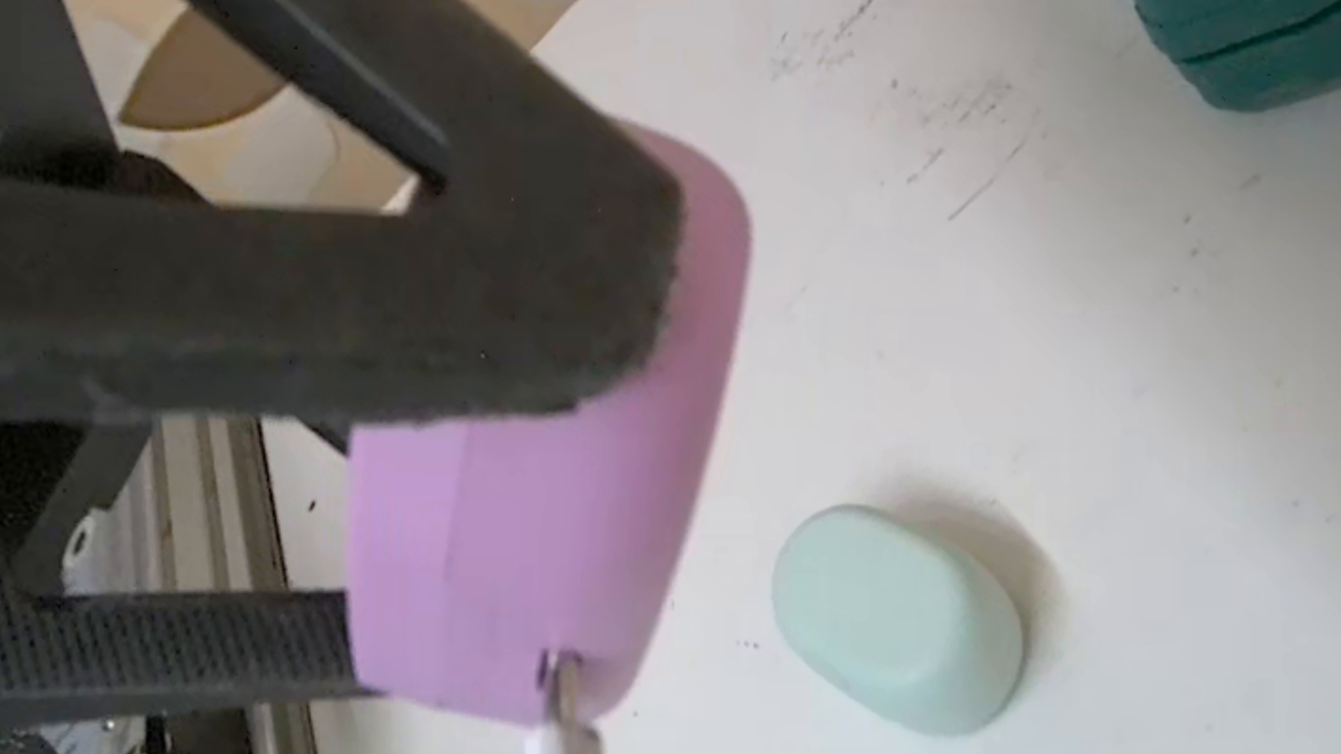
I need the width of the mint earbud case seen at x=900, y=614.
Close to 1.5 inches.
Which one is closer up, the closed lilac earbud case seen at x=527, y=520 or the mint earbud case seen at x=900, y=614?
Should be the closed lilac earbud case.
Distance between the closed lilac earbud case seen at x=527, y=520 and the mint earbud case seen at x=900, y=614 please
They're about 8.3 inches apart.
